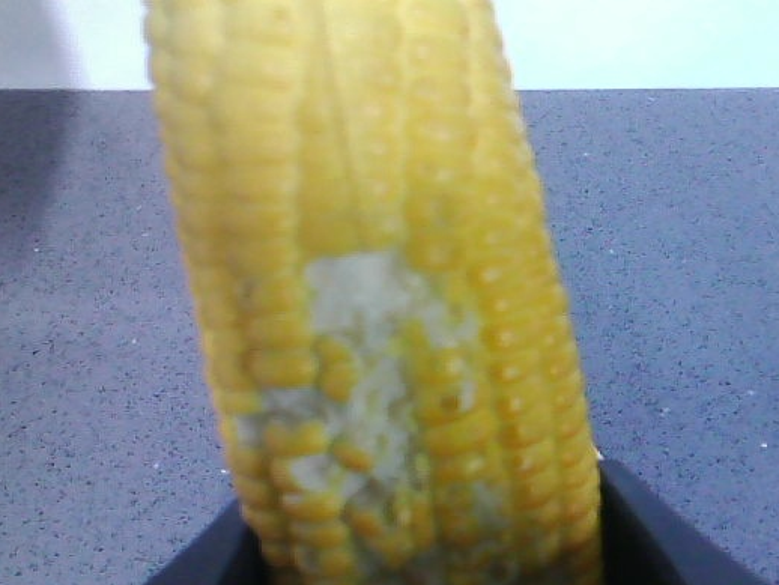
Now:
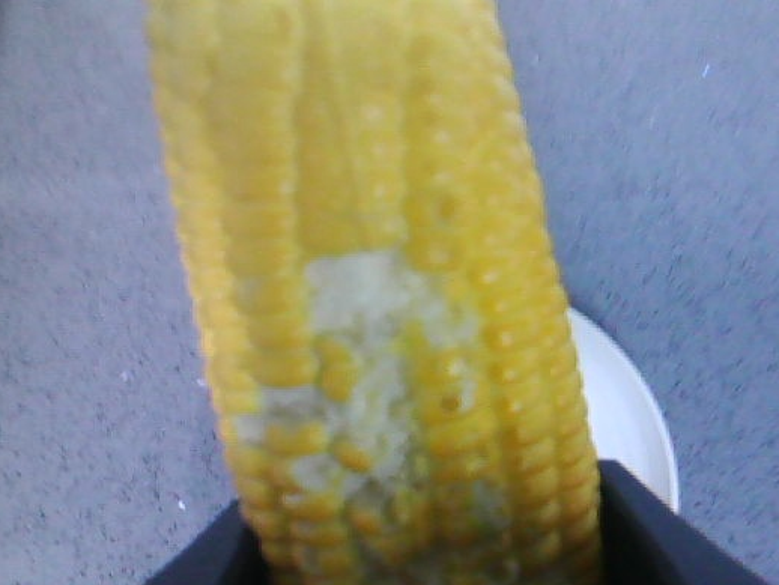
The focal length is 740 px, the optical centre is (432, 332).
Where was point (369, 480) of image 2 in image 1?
moved
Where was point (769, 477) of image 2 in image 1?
hidden
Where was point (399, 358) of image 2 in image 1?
moved
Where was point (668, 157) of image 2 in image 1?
[627, 281]
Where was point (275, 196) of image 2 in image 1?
moved
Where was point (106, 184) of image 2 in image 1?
[147, 298]
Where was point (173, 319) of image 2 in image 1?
[201, 414]
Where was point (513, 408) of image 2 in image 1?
moved
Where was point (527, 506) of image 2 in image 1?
moved
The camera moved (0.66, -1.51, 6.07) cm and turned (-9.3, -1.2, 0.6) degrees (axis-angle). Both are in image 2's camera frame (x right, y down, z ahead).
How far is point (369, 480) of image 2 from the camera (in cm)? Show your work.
Match in image 1: it moved, so can't triangulate
Depth ≈ 9.1 cm
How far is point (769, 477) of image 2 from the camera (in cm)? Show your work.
Match in image 1: hidden, so can't triangulate
Depth ≈ 34.4 cm
